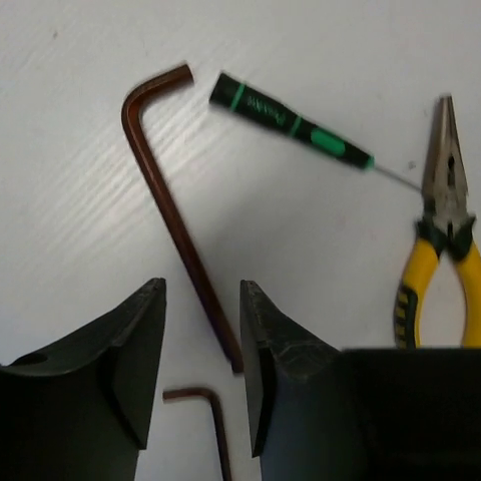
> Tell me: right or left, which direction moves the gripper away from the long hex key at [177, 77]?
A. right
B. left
A
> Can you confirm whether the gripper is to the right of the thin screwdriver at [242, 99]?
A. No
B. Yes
A
